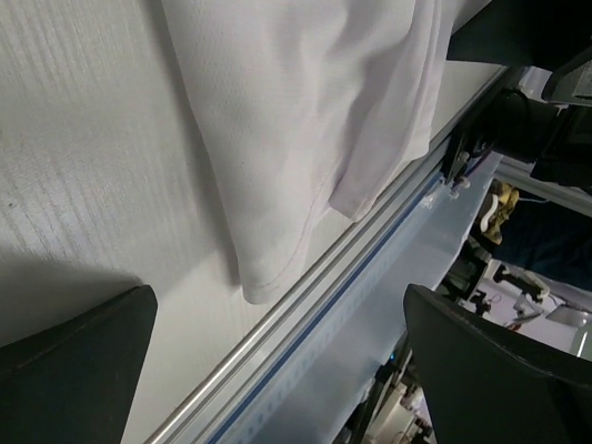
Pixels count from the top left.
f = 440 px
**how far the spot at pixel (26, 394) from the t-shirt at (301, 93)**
Roughly 122 mm.

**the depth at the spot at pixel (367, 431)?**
That's 917 mm.

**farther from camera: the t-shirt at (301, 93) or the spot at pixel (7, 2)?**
the t-shirt at (301, 93)

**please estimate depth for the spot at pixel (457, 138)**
Approximately 419 mm.

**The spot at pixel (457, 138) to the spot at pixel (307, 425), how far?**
Roughly 340 mm.

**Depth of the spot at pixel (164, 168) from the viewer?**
Roughly 127 mm.

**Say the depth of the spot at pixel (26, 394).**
That's 74 mm.

